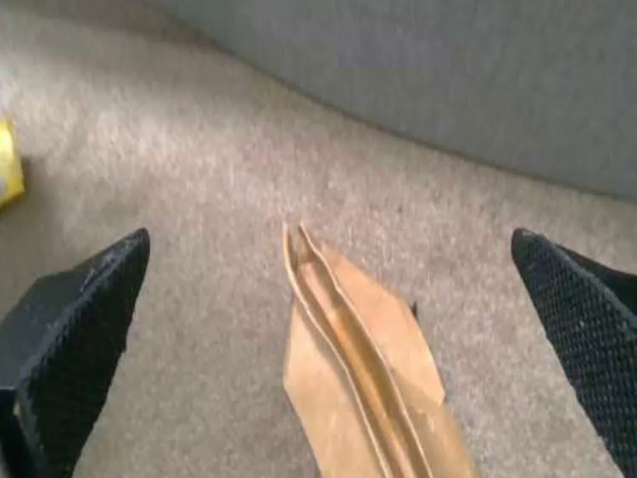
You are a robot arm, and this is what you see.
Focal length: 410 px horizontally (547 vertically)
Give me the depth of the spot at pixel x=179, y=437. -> ~0.290 m
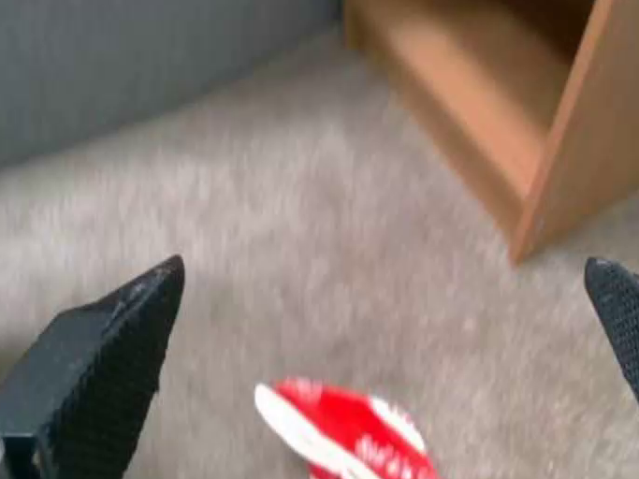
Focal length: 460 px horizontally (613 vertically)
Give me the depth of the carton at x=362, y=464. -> ~0.372 m
